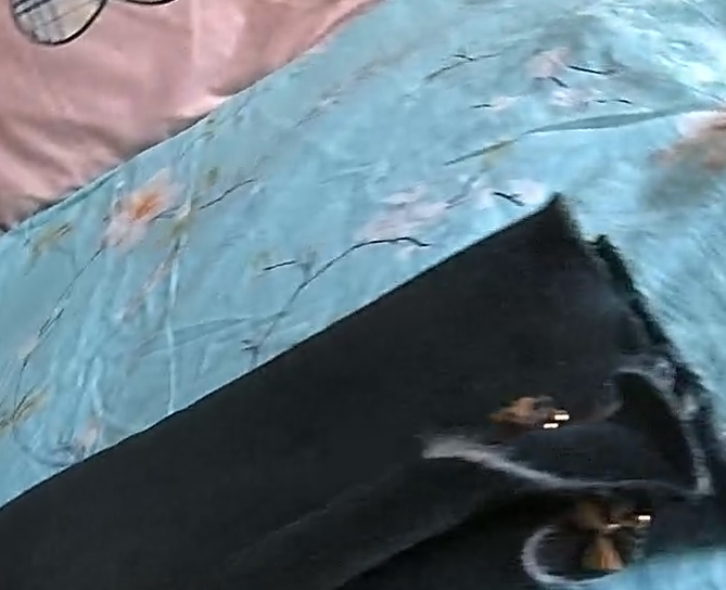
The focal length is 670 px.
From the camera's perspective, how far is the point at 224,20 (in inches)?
24.91

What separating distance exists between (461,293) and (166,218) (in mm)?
433

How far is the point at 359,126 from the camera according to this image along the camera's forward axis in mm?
419

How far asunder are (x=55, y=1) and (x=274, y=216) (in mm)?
432

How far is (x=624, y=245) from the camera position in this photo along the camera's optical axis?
197 millimetres

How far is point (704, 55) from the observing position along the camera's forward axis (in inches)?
10.47

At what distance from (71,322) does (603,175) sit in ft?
1.466

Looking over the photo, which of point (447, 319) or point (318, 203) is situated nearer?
point (447, 319)

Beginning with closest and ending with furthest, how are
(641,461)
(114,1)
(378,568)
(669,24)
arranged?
(641,461), (378,568), (669,24), (114,1)

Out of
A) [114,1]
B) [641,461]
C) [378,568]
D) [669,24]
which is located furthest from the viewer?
[114,1]

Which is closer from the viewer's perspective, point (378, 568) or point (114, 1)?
point (378, 568)

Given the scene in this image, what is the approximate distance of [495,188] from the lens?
0.271 metres

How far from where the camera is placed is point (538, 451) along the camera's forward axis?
0.113m

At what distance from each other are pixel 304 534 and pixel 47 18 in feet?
2.196

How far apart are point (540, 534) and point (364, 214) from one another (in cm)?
22.8

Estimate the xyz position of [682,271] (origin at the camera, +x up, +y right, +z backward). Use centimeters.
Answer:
(1.0, 8.9, -17.4)

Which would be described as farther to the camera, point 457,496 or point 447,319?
point 447,319

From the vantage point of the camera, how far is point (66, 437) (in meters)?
0.391

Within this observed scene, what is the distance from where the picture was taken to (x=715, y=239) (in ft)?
0.572

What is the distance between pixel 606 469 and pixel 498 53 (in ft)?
1.085

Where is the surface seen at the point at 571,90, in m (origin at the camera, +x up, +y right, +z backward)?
(0.102, 0.097, -0.302)

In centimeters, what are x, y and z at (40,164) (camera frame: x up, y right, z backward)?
(16.0, -35.3, -67.2)

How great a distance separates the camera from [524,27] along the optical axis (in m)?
0.392
